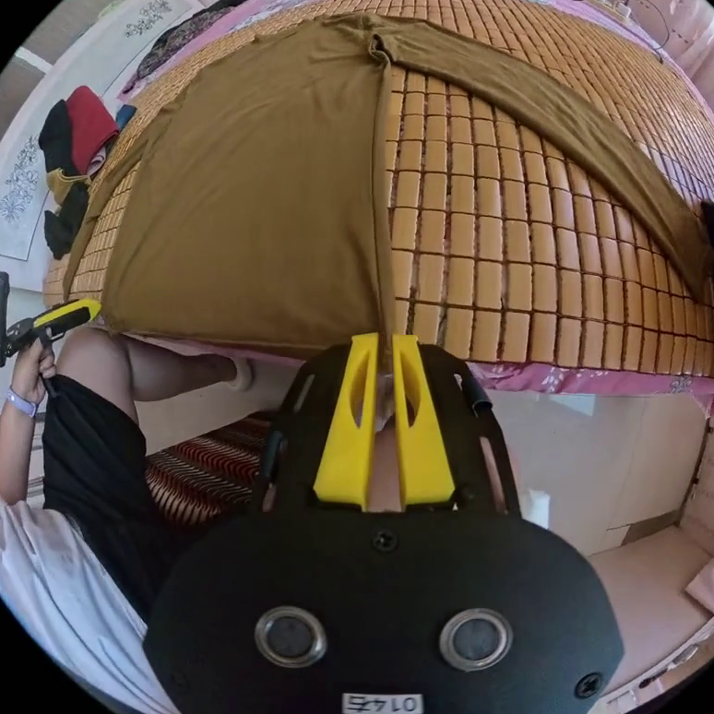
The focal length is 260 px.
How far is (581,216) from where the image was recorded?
0.463 ft

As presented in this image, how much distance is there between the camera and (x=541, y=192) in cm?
14.9

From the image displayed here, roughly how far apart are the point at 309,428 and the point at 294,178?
0.231m

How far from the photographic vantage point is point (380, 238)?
0.182 meters

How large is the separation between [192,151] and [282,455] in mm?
413

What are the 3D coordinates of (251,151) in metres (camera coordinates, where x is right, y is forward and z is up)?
(-0.125, 0.219, 0.221)

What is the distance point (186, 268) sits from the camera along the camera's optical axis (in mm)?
243

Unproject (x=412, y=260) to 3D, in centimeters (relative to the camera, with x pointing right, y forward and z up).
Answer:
(4.1, 18.2, 7.2)

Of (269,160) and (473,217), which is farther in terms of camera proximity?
(269,160)

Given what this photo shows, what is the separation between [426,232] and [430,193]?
36 mm

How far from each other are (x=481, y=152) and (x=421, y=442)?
0.764 feet

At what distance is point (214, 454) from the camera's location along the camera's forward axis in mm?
419

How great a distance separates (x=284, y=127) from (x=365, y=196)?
0.148 m

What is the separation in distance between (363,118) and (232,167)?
0.153 metres

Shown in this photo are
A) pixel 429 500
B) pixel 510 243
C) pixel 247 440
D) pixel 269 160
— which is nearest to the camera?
pixel 429 500

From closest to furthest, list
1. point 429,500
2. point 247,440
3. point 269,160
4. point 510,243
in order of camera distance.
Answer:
point 429,500 < point 510,243 < point 269,160 < point 247,440

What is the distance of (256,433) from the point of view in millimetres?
524

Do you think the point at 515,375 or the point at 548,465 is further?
the point at 548,465

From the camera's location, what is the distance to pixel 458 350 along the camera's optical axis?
0.177 metres

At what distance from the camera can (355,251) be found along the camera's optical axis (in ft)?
0.621

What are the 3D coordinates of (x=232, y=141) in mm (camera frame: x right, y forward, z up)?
(-161, 229, 254)

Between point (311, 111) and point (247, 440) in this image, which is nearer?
point (311, 111)

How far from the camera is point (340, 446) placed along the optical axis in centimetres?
7.2
